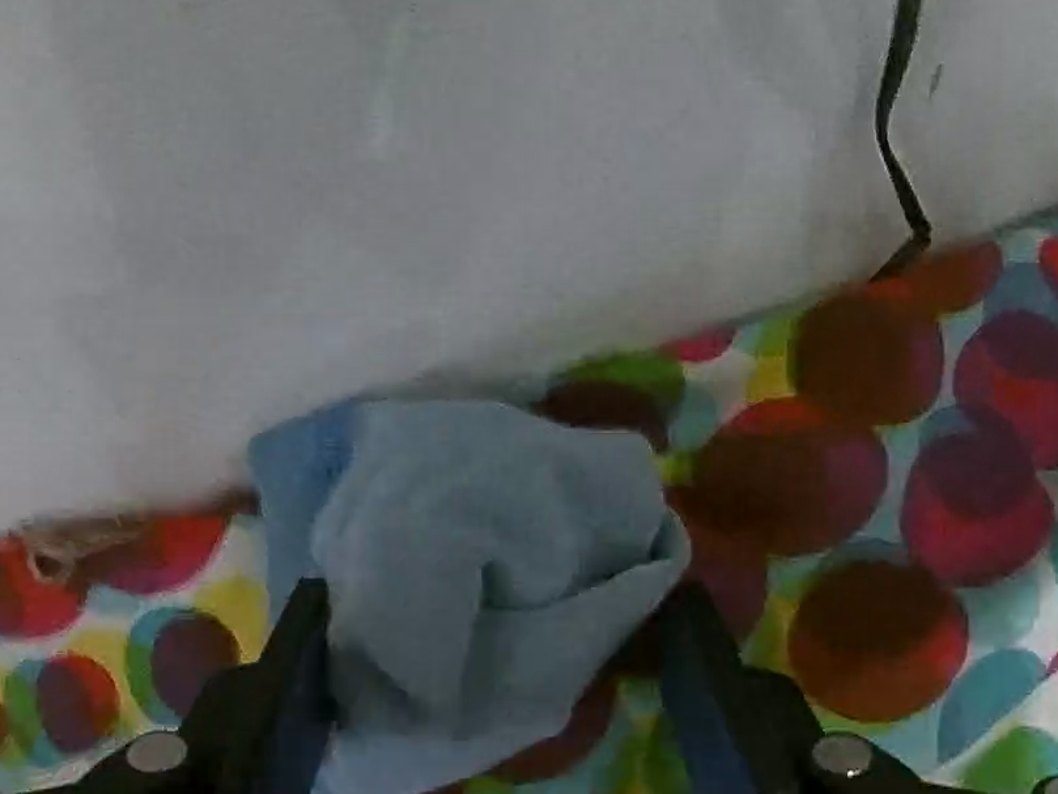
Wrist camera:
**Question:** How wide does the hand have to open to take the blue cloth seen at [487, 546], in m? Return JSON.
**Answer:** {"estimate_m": 0.052}

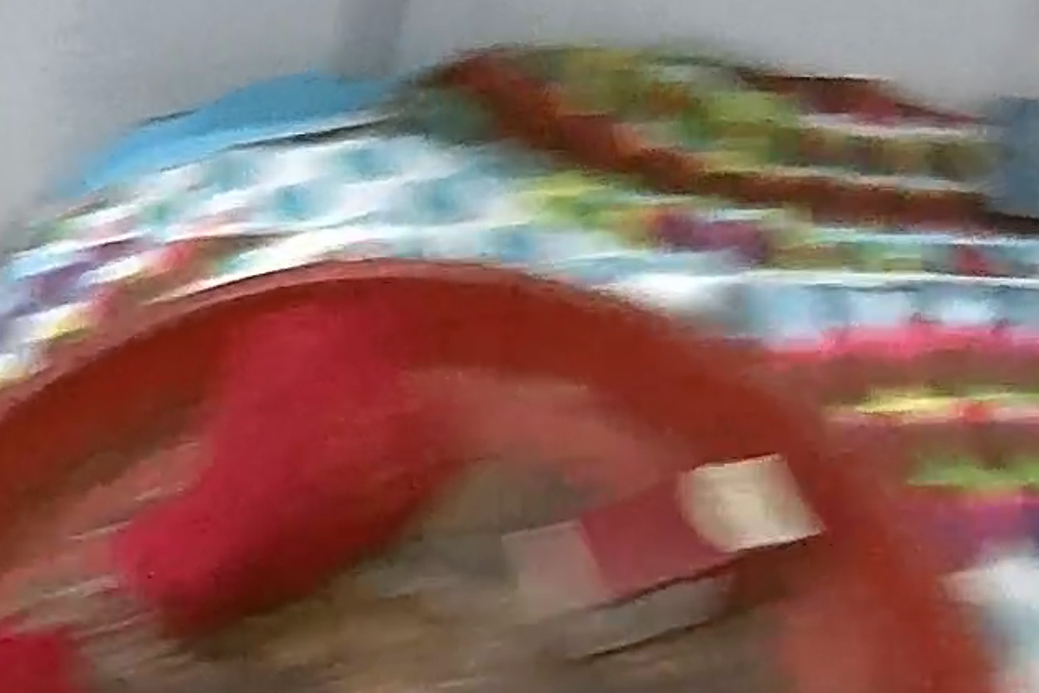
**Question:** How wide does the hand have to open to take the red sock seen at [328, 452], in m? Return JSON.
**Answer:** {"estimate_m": 0.059}

